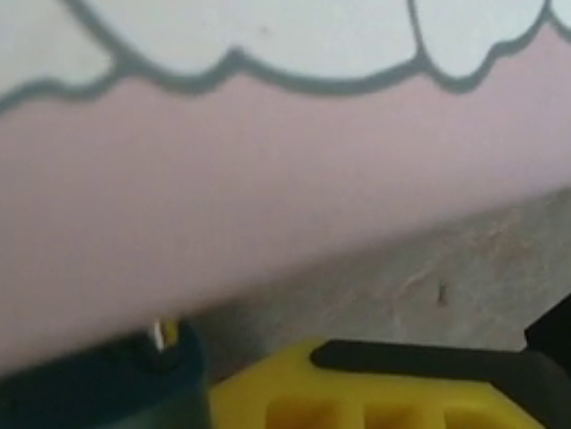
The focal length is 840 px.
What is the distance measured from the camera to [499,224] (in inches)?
9.84

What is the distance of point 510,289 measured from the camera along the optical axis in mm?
260

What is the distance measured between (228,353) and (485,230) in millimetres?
101

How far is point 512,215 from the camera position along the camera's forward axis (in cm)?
25.4

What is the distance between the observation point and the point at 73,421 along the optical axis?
0.08 meters

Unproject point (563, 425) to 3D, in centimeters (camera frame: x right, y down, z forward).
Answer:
(3.8, 3.0, 12.3)

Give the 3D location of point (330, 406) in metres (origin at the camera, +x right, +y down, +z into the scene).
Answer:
(0.006, 0.027, 0.117)

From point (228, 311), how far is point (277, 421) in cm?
5.2

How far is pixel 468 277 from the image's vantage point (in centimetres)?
24.0

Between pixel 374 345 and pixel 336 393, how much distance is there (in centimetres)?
1.1

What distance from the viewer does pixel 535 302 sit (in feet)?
0.90

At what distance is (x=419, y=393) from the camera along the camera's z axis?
0.12 metres

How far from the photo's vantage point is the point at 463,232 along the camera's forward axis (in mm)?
235

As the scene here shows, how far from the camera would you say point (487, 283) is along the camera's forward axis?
0.25 meters

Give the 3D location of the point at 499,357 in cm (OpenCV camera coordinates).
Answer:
(3.1, 2.1, 12.9)
